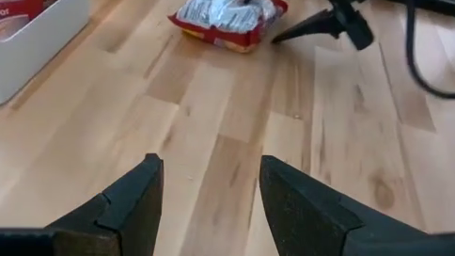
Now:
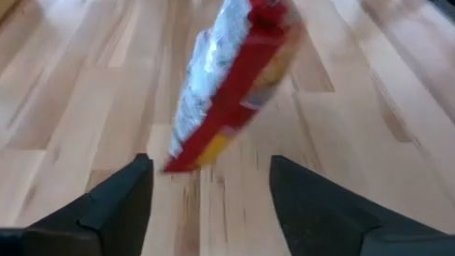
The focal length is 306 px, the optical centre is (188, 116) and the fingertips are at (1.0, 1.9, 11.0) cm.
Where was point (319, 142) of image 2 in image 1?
[417, 175]
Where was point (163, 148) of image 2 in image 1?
[279, 134]
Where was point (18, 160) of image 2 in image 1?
[155, 107]
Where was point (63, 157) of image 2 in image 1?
[193, 116]
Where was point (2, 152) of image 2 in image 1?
[141, 97]
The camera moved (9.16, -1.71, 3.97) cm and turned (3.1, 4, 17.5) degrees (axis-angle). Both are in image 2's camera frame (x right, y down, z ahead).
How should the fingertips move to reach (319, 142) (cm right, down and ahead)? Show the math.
Same point in image 1: (417, 175)
Lens distortion: small
Corrected for the turn = (417, 175) rotated by (-3.1, -4, -17.5) degrees = (396, 123)
Parallax in x = 396 - 319 = 77 px
Pixels from centre = 396 - 188 = 208 px
Depth = (focal length · move right - pixels from centre · move ahead) / parallax = (306 · 9.16 - 208 · 3.97) / 77 = (2802.96 - 825.76) / 77 = 1977.2 / 77 = 25.7 cm
Right of the camera = (x - centre x) · depth / focal length = (319 - 188) · 25.7 / 306 = 11.0 cm
Down from the camera = (y - centre y) · depth / focal length = (142 - 116) · 25.7 / 306 = 2.2 cm
From the fingertips = (right, down, depth) - fingertips = (11.0, 2.2, 25.7) - (1.0, 1.9, 11.0) = (10.0, 0.3, 14.7) cm
Between the fingers? no
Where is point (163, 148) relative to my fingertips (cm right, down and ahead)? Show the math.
Same point in image 1: (279, 134)
Lens distortion: small
Corrected for the turn = (279, 134) rotated by (-3.1, -4, -17.5) degrees = (260, 125)
Parallax in x = 260 - 163 = 97 px
Pixels from centre = 260 - 188 = 72 px
Depth = (focal length · move right - pixels from centre · move ahead) / parallax = (306 · 9.16 - 72 · 3.97) / 97 = (2802.96 - 285.84) / 97 = 2517.12 / 97 = 25.9 cm
Right of the camera = (x - centre x) · depth / focal length = (163 - 188) · 25.9 / 306 = -2.1 cm
Down from the camera = (y - centre y) · depth / focal length = (148 - 116) · 25.9 / 306 = 2.7 cm
From the fingertips = (right, down, depth) - fingertips = (-2.1, 2.7, 25.9) - (1.0, 1.9, 11.0) = (-3.1, 0.8, 14.9) cm
Between the fingers? no
